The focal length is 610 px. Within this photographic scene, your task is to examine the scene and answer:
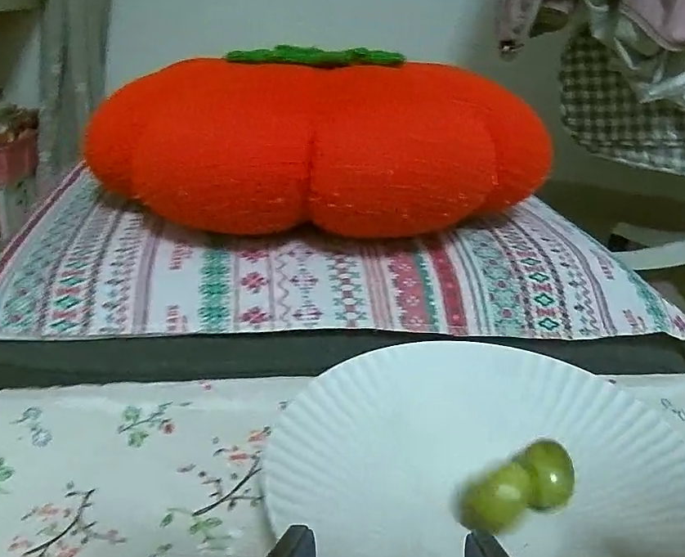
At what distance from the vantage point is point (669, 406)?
37.7cm

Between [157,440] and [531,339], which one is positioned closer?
[157,440]

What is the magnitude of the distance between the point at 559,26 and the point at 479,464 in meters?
1.08

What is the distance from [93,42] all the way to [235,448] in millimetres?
1634

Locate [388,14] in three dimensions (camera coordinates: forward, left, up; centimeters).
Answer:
(169.7, -12.1, 79.4)

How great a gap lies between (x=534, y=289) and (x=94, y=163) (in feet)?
1.08

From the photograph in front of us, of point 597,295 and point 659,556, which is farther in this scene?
point 597,295

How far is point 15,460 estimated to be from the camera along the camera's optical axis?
10.55 inches

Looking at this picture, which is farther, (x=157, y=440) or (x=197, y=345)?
(x=197, y=345)

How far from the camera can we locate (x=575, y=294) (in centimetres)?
41.5

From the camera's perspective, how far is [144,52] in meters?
1.71

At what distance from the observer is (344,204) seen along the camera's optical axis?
37.2 centimetres

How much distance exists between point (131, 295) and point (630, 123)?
1055 mm

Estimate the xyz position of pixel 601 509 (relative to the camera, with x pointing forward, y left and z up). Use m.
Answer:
(0.265, -0.128, -0.110)

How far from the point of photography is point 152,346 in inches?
13.65

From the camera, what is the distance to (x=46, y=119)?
1575 millimetres

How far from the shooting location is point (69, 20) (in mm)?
1476

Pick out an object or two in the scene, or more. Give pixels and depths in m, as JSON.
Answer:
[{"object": "striped mattress", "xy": [310, 285], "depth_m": 0.386}, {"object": "big orange pumpkin cushion", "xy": [318, 145], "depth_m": 0.367}]
